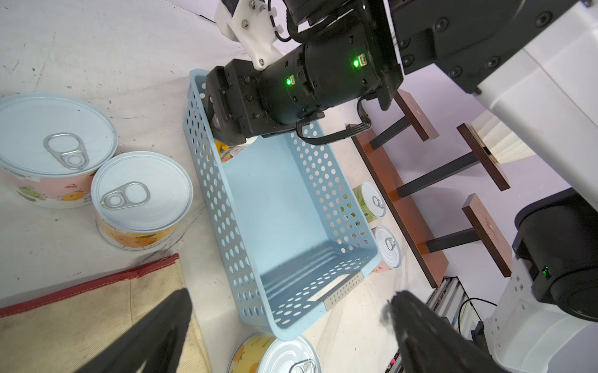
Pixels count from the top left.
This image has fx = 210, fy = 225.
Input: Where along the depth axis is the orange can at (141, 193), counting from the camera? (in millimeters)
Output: About 187 millimeters
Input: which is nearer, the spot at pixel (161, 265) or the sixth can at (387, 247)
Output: The spot at pixel (161, 265)
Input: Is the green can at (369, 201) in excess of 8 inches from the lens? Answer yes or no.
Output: Yes
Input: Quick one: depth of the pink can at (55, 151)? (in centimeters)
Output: About 16.2 centimeters
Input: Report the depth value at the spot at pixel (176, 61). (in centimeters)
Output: About 35.2 centimeters
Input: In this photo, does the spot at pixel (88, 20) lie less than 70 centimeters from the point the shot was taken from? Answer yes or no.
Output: Yes
